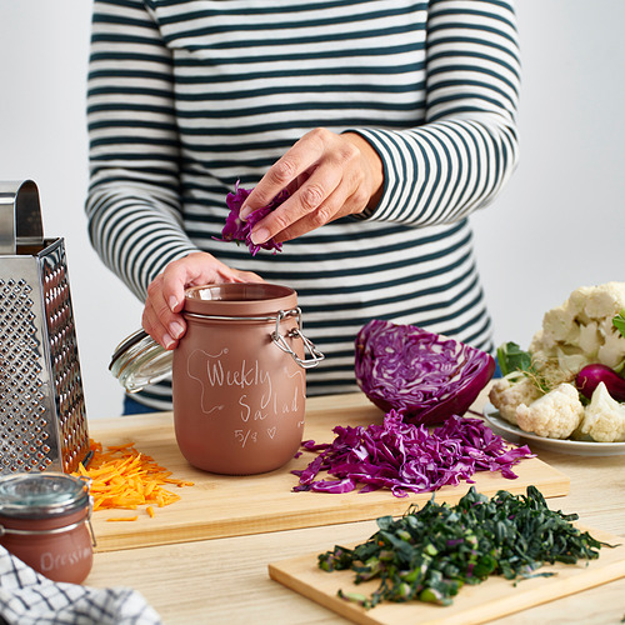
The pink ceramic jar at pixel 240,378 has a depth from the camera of 1.03 metres.
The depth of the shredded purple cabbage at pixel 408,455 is 1.05 metres.
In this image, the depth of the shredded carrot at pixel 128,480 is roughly 1.04 metres.
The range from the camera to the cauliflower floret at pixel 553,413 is 1.10 metres.
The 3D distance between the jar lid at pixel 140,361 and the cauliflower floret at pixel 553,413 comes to 0.37 metres.
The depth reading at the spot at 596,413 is 1.11 metres.
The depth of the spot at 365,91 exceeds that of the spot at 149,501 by 0.41 metres.
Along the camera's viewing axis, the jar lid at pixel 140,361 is 1.13 metres out.
